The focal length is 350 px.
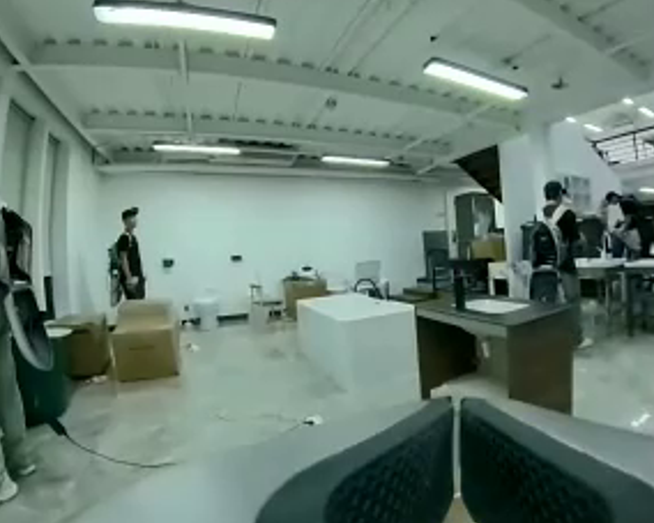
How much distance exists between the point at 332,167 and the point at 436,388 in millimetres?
4829

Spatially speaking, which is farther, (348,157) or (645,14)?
(348,157)

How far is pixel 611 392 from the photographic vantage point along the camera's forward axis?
181.6cm

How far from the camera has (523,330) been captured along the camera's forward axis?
136.6cm

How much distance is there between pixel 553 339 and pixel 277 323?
5127mm

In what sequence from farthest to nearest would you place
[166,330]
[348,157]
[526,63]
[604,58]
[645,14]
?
1. [348,157]
2. [166,330]
3. [526,63]
4. [604,58]
5. [645,14]

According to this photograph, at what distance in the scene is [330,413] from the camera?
2427 millimetres

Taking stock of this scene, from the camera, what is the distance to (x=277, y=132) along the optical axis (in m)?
5.207

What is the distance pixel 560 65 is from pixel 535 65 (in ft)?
0.961

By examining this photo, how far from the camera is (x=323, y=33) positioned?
2794mm

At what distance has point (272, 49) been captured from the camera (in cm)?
310.2

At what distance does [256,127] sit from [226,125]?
43.2 cm

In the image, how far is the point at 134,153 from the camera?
5705 mm

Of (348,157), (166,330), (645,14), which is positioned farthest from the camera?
(348,157)

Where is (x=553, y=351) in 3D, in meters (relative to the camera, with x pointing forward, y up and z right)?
(1.432, -0.480, 1.085)

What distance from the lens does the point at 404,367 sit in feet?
9.712

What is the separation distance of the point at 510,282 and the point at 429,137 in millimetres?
2820

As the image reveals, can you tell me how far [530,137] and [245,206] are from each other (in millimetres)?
4788

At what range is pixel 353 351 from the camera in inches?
110.82

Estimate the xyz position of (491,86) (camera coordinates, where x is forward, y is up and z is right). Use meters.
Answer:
(2.833, 1.737, 1.513)

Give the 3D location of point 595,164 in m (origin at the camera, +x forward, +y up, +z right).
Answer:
(3.927, 1.452, 3.898)

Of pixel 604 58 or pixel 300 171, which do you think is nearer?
pixel 604 58

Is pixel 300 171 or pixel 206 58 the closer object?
pixel 206 58
